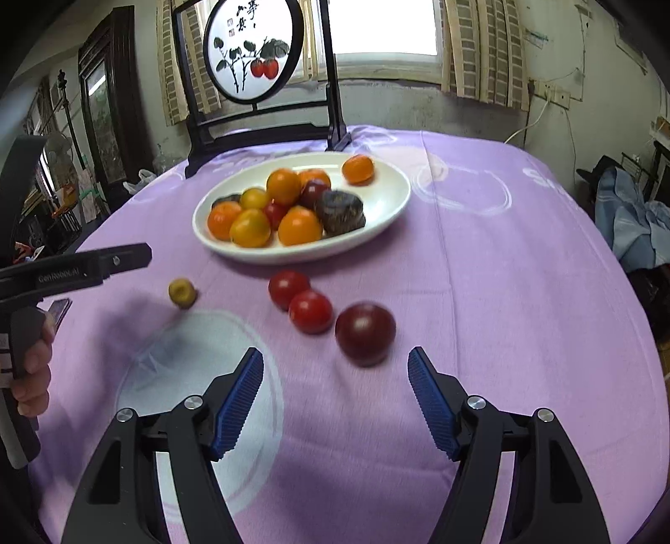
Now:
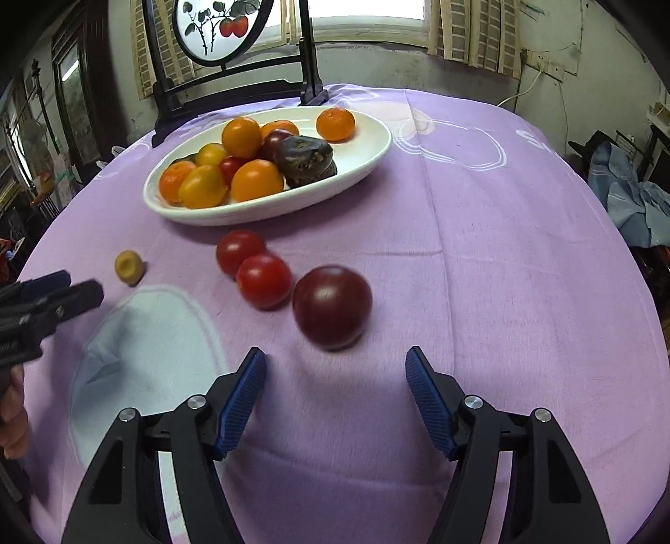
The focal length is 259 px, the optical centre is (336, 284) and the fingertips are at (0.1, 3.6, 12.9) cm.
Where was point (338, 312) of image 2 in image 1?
[370, 337]
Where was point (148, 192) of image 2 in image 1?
[197, 226]
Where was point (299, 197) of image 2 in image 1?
[337, 245]
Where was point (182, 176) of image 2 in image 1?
[231, 217]
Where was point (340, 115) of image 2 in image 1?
[365, 165]
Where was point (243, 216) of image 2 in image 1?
[288, 258]
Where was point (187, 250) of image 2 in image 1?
[238, 282]
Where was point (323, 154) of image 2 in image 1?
[356, 208]
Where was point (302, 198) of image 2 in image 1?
[339, 246]
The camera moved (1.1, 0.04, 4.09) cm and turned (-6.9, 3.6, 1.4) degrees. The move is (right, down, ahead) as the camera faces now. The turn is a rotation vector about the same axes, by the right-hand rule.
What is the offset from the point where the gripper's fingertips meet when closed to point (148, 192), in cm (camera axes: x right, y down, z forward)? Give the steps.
Same point in image 1: (197, 226)
Lens distortion: too large to triangulate
Depth by eye: about 18.1 cm
Right of the camera: about -17.4 cm
Down from the camera: about -8.6 cm
Offset = (right, down, depth) - fingertips = (-17.4, -8.6, 18.1) - (0.1, 3.6, 12.9) = (-17.5, -12.2, 5.2) cm
Between the fingers? no
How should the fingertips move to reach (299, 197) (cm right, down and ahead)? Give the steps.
Same point in image 1: (337, 245)
Lens distortion: too large to triangulate
Depth by eye: about 15.3 cm
Right of the camera: about -2.3 cm
Down from the camera: about -5.4 cm
Offset = (right, down, depth) - fingertips = (-2.3, -5.4, 15.3) - (0.1, 3.6, 12.9) = (-2.4, -9.0, 2.4) cm
Between the fingers? no
